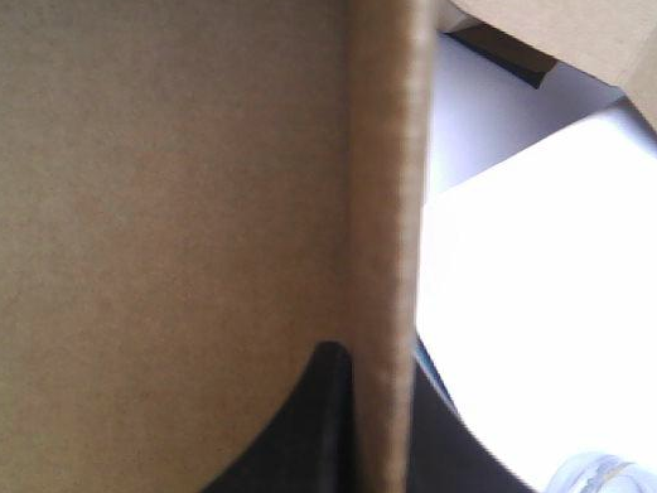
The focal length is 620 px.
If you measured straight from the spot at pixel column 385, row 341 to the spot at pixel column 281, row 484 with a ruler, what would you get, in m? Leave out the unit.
0.021

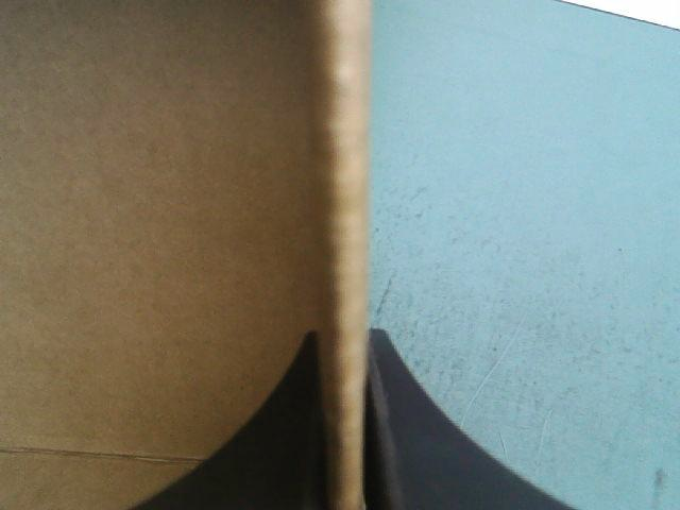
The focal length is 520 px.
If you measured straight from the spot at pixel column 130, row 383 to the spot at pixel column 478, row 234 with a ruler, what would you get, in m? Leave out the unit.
0.259

